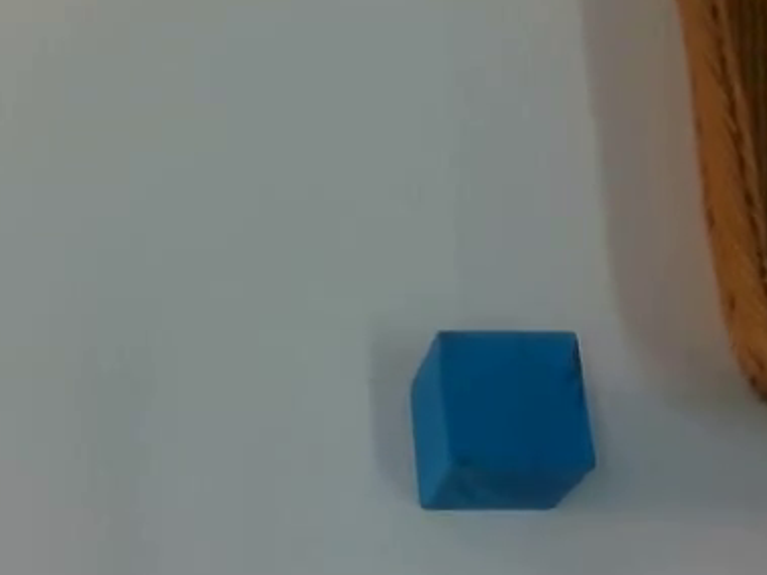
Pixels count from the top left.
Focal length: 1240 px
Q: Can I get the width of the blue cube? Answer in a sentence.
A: The breadth of the blue cube is about 6.3 centimetres.
